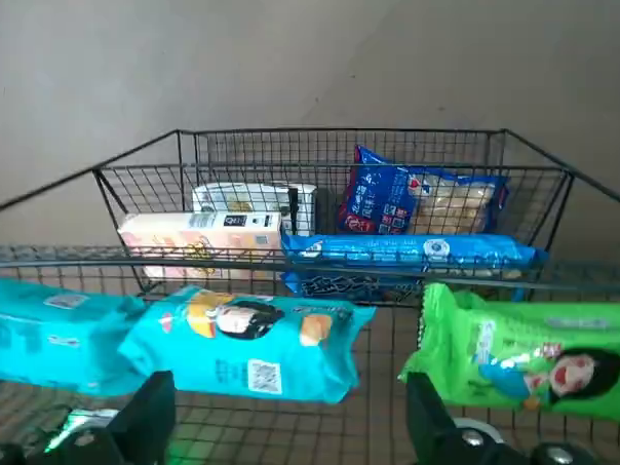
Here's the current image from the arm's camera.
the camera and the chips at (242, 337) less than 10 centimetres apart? No.
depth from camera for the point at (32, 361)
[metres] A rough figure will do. Around 0.20 metres.
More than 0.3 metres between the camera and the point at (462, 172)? Yes.
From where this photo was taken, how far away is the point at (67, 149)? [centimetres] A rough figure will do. Depth: 59 centimetres.
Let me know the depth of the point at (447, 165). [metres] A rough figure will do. I'd say 0.46 metres.
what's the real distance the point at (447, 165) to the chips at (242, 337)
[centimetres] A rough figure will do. Roughly 37 centimetres.
